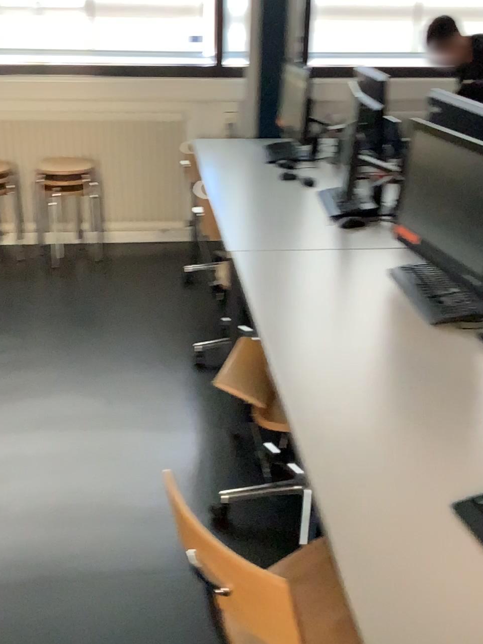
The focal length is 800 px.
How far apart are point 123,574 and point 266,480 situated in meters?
0.66

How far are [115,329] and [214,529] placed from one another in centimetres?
161

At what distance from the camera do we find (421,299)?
2390 mm

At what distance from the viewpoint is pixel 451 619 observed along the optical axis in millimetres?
1189

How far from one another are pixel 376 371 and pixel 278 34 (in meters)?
3.27

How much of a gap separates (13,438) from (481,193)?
1867 millimetres

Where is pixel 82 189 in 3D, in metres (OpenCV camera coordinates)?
(-0.96, -0.80, 4.81)

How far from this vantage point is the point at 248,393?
8.07 feet

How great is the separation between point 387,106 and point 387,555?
3.67m

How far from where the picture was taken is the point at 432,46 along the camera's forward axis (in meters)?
4.42

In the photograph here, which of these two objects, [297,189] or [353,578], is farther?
[297,189]

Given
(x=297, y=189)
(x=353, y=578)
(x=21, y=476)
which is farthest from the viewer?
(x=297, y=189)

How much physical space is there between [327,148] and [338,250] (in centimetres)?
162

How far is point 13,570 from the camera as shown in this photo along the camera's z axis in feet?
7.59

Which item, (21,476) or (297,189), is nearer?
(21,476)

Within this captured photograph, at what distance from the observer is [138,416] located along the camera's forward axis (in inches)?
125

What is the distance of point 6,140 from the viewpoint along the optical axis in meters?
4.85

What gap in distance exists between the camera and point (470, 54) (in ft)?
14.0

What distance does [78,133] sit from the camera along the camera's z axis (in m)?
4.96

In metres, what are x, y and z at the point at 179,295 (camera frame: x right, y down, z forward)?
(-0.34, -0.15, 4.40)

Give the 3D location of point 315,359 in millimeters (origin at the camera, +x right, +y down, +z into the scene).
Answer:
(184, 93, 1991)

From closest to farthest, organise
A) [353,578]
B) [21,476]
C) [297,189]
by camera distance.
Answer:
1. [353,578]
2. [21,476]
3. [297,189]
